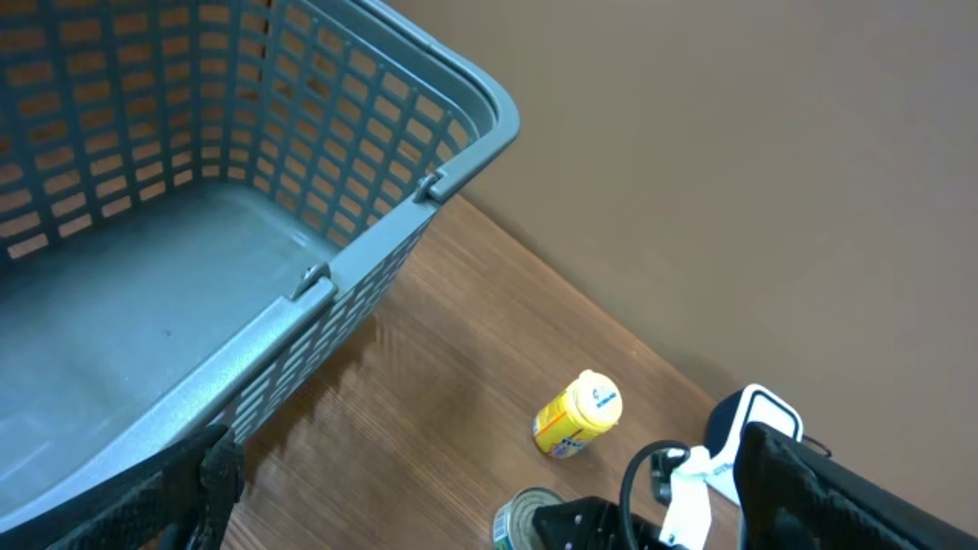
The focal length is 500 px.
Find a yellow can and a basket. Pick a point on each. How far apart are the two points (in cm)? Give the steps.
Yellow can: at (582, 413), depth ~ 47.2 cm
Basket: at (246, 139), depth ~ 50.4 cm
Gap across the image ~ 43.3 cm
Depth gap = 50.4 - 47.2 = 3.2 cm
Straight-line distance = sqrt(gap across the image**2 + depth gap**2) = sqrt(43.3**2 + 3.2**2) = 43.4 cm
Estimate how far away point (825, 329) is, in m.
0.61
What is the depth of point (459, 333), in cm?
58.6
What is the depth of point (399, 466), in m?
0.45
